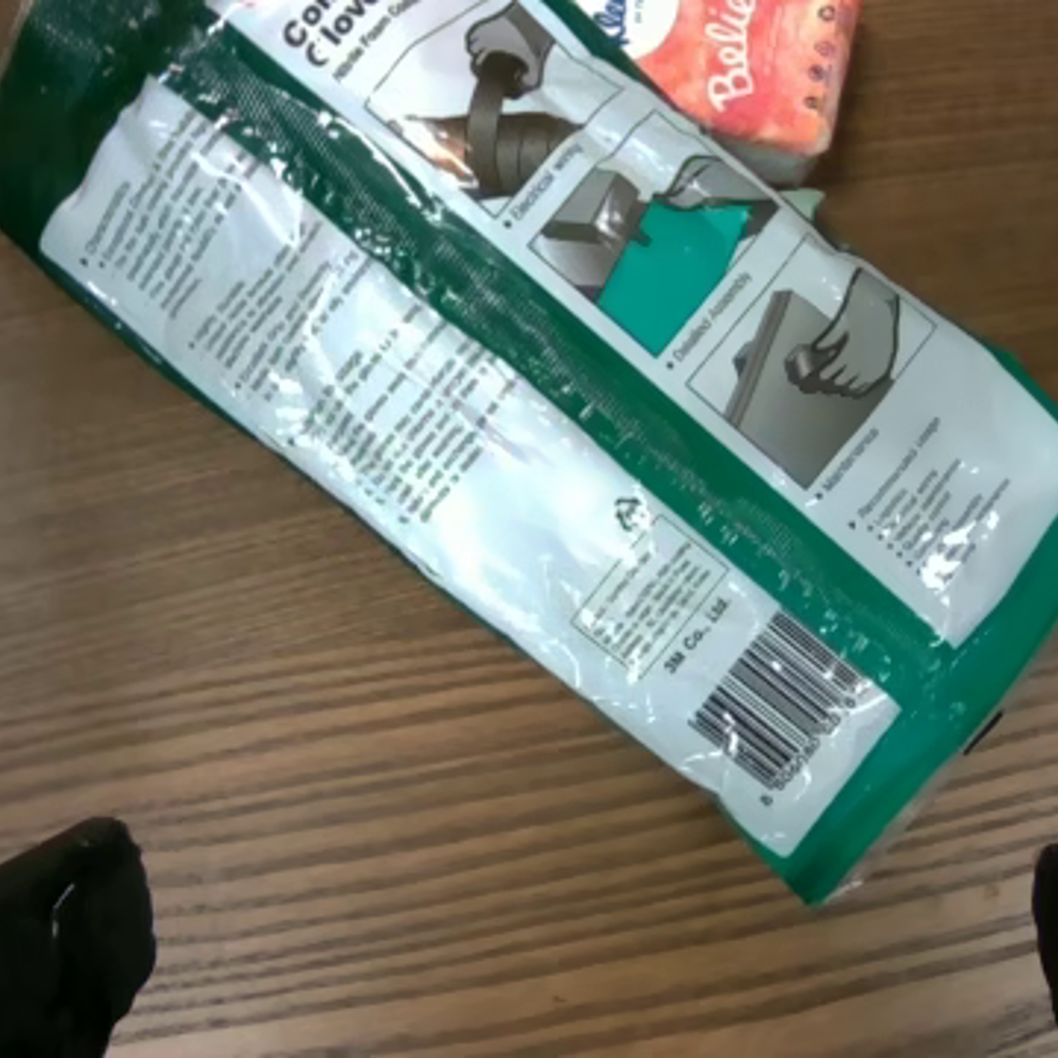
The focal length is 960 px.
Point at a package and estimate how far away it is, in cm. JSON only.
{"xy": [695, 454], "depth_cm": 22.2}
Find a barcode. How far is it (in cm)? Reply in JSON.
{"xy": [786, 695], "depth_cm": 23.2}
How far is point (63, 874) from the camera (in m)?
0.082
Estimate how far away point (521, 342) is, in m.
0.217
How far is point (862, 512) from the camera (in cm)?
22.8
